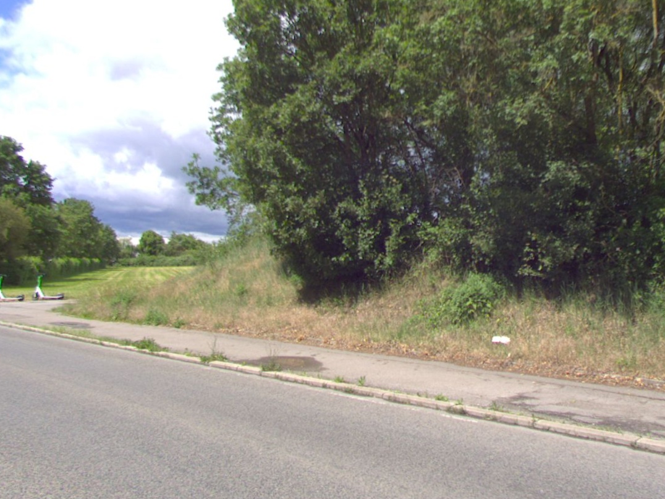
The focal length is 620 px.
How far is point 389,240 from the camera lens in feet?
42.7

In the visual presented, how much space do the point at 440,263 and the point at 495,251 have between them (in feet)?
6.50

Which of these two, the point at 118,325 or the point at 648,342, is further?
the point at 118,325

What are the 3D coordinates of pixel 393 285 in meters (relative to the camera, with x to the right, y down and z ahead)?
(1.30, 0.75, 12.92)

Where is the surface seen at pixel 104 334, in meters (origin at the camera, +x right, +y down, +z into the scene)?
(-5.22, 1.92, 14.98)

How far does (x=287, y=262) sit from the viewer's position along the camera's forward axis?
47.4ft

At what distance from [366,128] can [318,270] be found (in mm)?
4001

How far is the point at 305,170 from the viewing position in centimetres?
1324

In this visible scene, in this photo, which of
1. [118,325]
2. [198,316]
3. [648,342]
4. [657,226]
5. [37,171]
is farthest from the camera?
[37,171]

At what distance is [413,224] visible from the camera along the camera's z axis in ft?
42.2

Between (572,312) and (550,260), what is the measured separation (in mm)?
880

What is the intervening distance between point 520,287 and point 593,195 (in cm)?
203

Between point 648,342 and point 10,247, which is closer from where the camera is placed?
point 648,342

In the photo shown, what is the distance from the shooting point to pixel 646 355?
769 cm

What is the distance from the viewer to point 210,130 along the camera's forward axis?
22.9 meters

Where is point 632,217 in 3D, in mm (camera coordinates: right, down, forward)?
(5189, -540, 10157)

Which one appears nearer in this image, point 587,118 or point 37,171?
point 587,118

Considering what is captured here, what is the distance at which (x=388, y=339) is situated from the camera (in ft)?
35.3

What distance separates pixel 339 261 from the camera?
13.0 meters

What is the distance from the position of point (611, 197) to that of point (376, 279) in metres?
5.11

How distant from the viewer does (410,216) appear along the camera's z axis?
43.6 feet

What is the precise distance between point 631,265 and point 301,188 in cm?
716

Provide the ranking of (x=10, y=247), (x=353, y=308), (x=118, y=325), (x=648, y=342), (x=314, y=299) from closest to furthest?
(x=648, y=342) → (x=353, y=308) → (x=314, y=299) → (x=118, y=325) → (x=10, y=247)
